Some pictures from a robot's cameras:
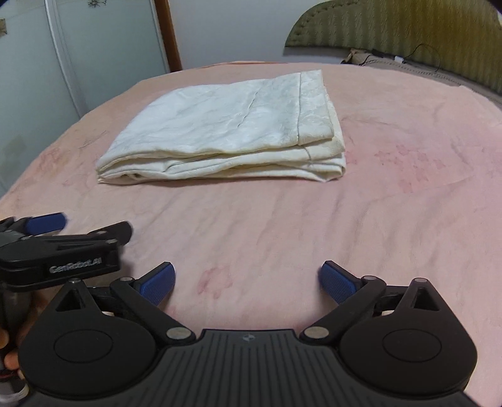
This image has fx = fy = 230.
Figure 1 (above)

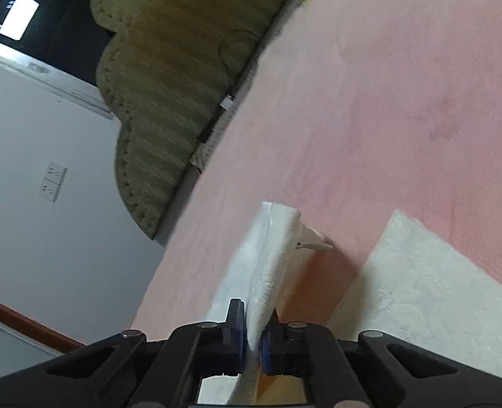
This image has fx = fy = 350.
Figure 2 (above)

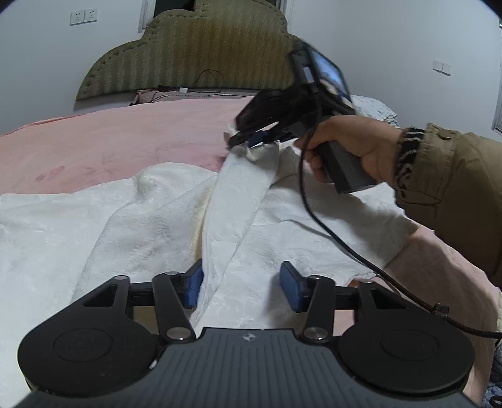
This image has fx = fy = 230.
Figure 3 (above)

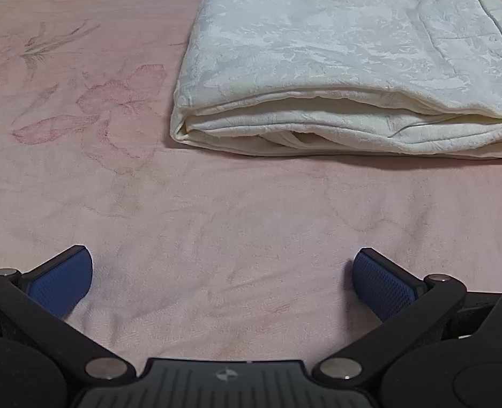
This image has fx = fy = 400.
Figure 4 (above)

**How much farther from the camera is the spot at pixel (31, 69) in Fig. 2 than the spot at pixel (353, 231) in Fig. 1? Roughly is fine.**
43 inches.

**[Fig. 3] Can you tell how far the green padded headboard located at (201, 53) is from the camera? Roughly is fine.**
49 inches.

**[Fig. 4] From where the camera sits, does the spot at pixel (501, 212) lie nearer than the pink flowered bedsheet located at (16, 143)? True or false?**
True.

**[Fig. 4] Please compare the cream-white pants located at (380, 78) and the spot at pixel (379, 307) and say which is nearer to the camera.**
The spot at pixel (379, 307).

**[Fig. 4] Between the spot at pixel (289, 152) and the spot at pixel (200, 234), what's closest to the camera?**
The spot at pixel (200, 234).

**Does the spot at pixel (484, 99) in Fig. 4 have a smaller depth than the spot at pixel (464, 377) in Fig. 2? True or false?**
False.

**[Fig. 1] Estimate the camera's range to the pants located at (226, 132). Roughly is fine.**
9 inches.

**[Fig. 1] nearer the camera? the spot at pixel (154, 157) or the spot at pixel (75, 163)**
The spot at pixel (154, 157).

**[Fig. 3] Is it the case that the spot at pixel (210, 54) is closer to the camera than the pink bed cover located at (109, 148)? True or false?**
False.

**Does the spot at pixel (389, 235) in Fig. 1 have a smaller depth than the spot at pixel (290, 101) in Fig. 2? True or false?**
True.

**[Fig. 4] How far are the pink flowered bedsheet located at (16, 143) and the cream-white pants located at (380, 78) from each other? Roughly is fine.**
8 inches.

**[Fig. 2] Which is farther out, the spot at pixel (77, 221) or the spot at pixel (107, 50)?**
The spot at pixel (77, 221).

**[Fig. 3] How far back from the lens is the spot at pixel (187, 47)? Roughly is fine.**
46 inches.

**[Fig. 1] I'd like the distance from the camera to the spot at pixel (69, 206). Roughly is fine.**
10 inches.

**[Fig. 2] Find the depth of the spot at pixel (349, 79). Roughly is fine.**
11 inches.

